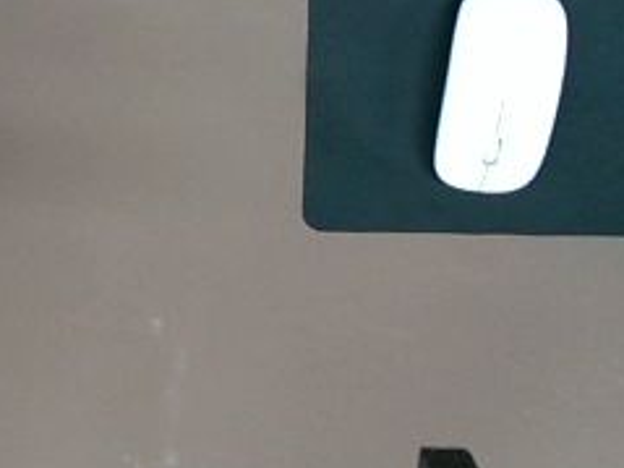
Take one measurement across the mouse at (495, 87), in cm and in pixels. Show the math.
Physical size ≈ 6.0 cm
Edges: (447, 79), (561, 98)
Apparent size = √((561 - 447)² + (98 - 79)²) = 116 px
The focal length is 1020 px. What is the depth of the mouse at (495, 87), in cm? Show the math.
Depth = focal length · physical size / apparent size = 1020 · 6.0 / 116 = 52.8 cm
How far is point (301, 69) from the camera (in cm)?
54.2
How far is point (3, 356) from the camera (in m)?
0.590
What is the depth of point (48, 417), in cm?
59.8
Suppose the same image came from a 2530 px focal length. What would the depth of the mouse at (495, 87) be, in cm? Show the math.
Depth = focal length · physical size / apparent size = 2530 · 6.0 / 116 = 130.9 cm
